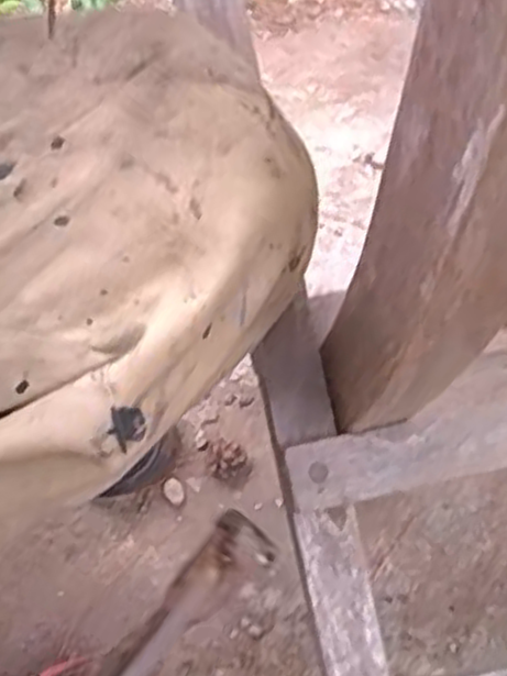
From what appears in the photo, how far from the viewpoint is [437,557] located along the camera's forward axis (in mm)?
583

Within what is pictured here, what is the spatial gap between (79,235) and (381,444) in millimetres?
164

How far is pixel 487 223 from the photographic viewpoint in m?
0.177

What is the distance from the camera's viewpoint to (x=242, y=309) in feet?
0.971

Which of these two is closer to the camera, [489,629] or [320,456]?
[320,456]

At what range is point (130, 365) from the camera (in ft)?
0.879

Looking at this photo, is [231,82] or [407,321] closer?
[407,321]

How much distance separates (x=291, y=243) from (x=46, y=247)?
0.087 m

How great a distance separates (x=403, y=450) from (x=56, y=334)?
0.163 m

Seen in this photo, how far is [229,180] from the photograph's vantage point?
0.899 ft

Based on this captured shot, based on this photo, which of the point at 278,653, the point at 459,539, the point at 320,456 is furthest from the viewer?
the point at 459,539

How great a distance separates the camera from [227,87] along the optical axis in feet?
0.941

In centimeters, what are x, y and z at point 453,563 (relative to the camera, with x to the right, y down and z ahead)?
(14.4, 16.1, 58.3)

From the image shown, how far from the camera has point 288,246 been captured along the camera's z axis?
0.303 meters

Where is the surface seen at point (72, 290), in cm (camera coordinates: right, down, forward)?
(-5.8, -1.5, 27.4)

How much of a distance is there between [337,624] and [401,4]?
1.270 meters

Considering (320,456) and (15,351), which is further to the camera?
(320,456)

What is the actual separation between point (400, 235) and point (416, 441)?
0.161m

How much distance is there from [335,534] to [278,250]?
0.484 ft

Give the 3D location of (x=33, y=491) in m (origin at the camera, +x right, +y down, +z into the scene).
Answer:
(-0.079, 0.055, 0.297)

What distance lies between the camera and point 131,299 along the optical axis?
0.281 m

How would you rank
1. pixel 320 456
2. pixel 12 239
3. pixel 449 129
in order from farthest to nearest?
1. pixel 320 456
2. pixel 12 239
3. pixel 449 129

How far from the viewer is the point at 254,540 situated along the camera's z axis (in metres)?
0.279
